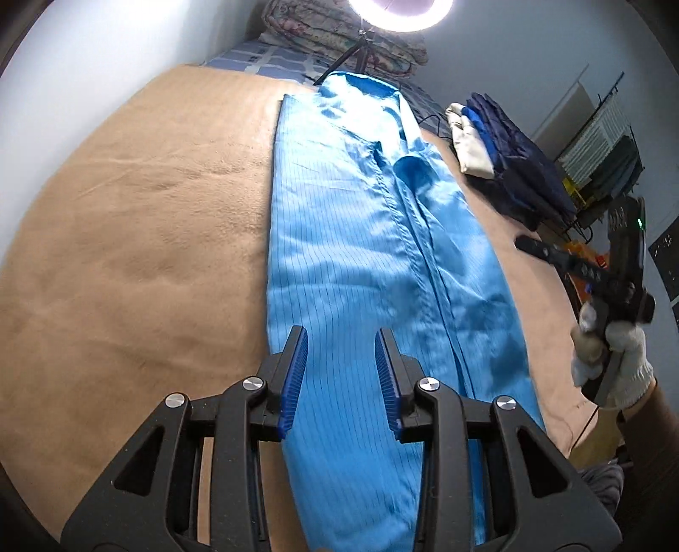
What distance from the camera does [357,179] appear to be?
30.0cm

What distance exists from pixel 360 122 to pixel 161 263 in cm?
39.6

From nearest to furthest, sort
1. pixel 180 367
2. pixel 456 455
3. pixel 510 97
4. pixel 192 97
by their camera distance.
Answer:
pixel 456 455 < pixel 180 367 < pixel 192 97 < pixel 510 97

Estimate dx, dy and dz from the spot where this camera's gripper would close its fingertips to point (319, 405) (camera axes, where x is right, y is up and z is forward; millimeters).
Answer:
(-12, -49, 15)

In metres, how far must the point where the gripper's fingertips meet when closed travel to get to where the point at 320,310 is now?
0.045

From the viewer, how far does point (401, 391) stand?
2.97 inches

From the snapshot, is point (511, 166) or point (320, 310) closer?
point (320, 310)

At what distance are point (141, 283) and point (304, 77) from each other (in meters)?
0.660

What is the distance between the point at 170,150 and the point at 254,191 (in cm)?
11.9

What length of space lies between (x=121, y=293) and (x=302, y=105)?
38.4cm

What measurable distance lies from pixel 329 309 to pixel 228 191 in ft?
0.490

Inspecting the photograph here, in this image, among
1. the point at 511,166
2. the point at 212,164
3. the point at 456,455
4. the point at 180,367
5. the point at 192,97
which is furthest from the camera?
the point at 511,166

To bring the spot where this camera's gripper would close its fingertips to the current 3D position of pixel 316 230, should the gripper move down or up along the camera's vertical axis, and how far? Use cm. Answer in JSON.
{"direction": "up", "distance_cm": 6.8}

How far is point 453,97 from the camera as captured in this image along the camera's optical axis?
1.360m

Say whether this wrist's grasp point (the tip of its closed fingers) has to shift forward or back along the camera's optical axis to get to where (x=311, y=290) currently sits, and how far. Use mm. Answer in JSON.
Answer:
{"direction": "forward", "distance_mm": 49}

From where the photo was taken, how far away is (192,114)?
0.890 feet

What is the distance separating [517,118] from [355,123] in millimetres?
2024

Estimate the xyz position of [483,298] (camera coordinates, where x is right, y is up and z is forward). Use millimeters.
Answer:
(161, -33, 260)

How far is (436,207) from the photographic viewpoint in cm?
34.2

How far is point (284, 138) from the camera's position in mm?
294

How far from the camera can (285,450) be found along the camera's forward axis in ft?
0.404

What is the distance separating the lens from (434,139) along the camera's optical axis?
1.910ft

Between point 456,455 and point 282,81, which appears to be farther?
point 282,81

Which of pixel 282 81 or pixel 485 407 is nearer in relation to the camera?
pixel 485 407

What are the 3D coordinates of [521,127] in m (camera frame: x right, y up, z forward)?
(1.515, 1.185, 1.545)

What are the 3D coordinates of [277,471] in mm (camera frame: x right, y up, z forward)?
(-39, -125, 122)

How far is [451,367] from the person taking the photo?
199 millimetres
